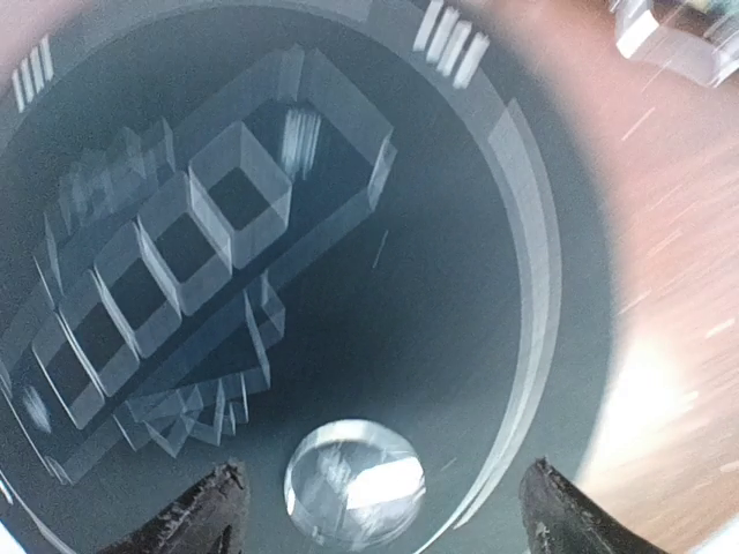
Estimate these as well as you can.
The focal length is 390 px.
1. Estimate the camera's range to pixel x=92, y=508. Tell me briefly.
Maybe 16cm.
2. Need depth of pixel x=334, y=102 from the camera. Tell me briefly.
18cm, roughly.
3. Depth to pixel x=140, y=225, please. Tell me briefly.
18cm, roughly.
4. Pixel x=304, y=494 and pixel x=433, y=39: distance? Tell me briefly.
~25cm
